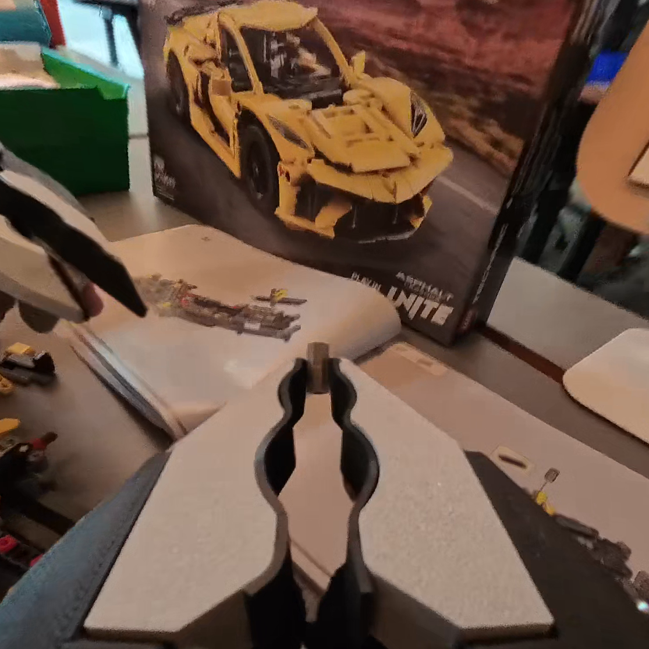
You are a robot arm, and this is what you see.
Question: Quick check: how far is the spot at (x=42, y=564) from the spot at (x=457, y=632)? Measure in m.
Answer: 0.063

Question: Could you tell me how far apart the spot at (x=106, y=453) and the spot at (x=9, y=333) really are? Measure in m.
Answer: 0.142

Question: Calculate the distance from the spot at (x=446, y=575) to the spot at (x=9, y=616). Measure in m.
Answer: 0.063

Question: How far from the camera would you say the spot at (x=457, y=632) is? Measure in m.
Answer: 0.056

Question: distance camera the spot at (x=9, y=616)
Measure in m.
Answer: 0.058

